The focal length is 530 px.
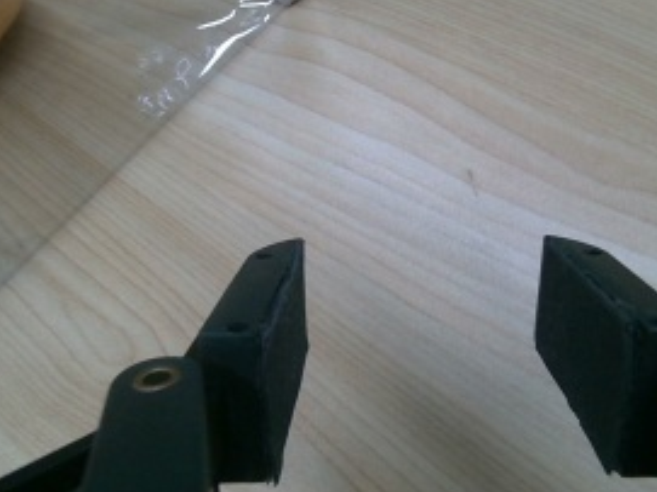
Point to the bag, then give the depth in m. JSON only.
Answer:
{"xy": [110, 107], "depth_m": 0.199}

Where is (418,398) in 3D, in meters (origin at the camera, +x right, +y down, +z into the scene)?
(0.024, 0.041, 0.141)

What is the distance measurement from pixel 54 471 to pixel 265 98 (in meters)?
0.149

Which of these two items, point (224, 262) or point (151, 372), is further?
point (224, 262)

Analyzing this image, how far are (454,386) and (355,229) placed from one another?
0.056 metres

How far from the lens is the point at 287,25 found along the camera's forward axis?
0.672 ft

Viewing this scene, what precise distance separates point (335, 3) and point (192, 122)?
7.4 cm

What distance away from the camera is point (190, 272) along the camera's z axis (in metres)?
0.166

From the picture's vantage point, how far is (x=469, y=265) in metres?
0.154

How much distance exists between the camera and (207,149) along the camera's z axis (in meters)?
0.185

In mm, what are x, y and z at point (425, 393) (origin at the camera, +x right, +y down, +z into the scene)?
(26, 40, 141)

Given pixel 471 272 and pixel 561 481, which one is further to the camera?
pixel 471 272

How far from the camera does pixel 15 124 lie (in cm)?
20.2

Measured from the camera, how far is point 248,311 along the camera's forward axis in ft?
0.254

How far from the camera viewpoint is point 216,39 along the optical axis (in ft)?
0.677

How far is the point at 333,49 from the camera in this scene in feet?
0.644

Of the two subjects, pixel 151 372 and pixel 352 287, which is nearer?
pixel 151 372

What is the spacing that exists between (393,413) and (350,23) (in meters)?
0.144
